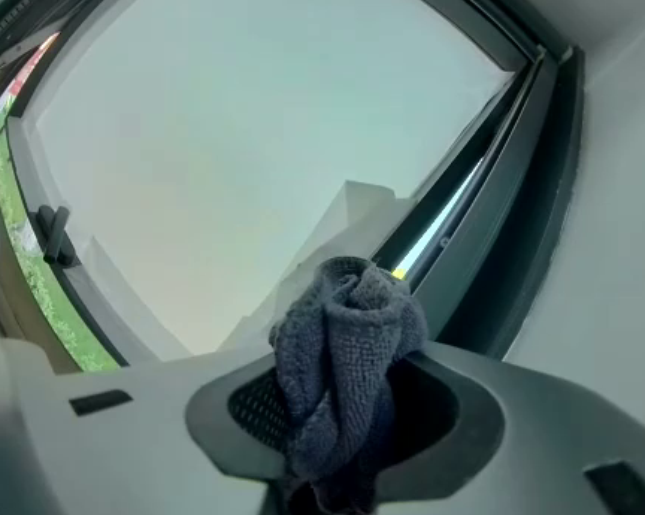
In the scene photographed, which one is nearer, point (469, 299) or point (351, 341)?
point (351, 341)

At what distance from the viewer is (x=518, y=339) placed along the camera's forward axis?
103 mm

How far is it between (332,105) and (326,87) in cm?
3.0

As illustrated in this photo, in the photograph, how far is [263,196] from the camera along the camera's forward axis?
0.917 ft

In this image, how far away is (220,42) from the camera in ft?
0.800

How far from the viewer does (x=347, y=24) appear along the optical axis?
0.242m

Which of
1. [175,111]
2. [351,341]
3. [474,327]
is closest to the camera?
[351,341]

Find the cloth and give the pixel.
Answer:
(348, 351)

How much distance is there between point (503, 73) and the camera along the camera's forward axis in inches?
9.44

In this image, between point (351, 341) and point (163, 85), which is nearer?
point (351, 341)

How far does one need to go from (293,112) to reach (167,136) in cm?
18.5

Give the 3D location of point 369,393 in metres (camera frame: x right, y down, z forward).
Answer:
(0.014, 0.045, 0.068)

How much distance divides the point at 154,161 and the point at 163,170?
2.3cm

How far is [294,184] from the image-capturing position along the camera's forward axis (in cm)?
27.8

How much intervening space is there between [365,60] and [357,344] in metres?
0.369

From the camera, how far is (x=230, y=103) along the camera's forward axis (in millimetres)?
262

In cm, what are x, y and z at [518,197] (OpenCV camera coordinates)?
(15.0, -4.2, 13.0)

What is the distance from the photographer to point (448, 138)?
26.8 cm
